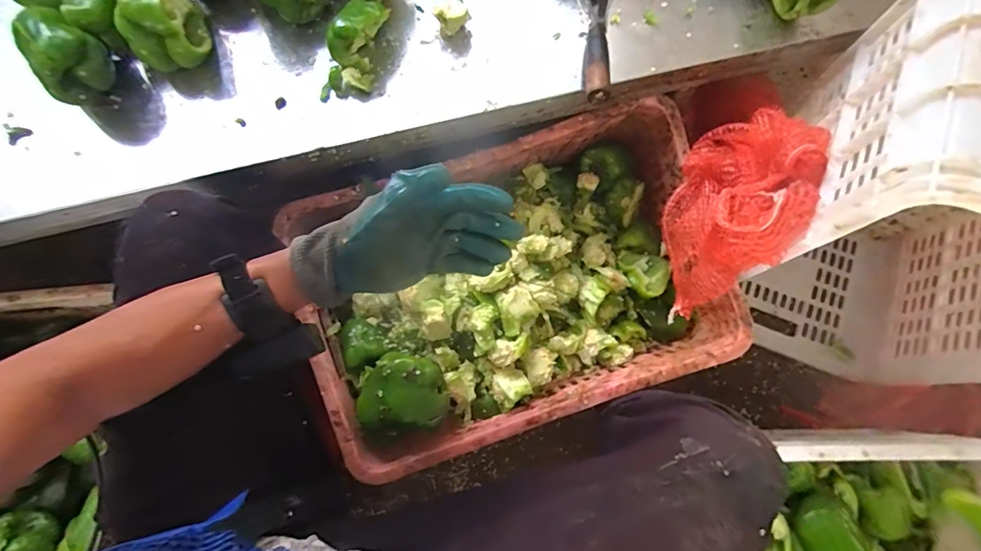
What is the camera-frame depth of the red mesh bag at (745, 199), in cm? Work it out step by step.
Opposite edges: (773, 106), (686, 318)
Physical size parallel to the image plane ~ 27.1 cm
Apparent size = sqrt((773 - 686)**2 + (318 - 106)**2) = 229 px
Focal length ~ 460 px
Depth = focal length * physical size / apparent size = 460 * 27.1 / 229 = 54.4 cm
